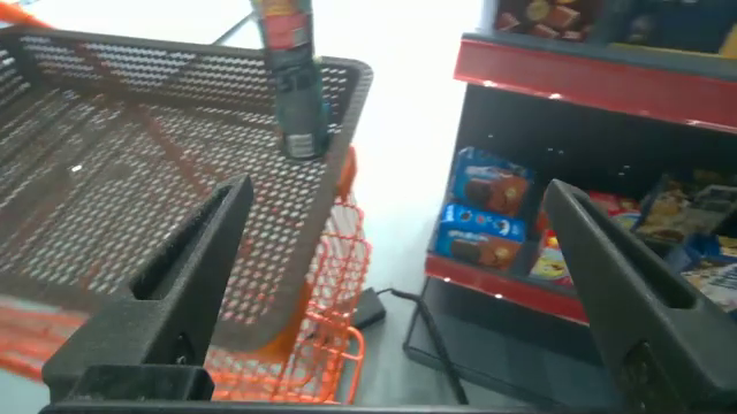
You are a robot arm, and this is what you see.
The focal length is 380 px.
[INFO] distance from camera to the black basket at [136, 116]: 49.4 centimeters.
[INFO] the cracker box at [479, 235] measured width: 12.9 centimeters.
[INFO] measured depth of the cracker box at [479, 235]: 59.6 centimeters.
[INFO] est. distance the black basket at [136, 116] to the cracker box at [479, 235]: 51.3 centimeters.
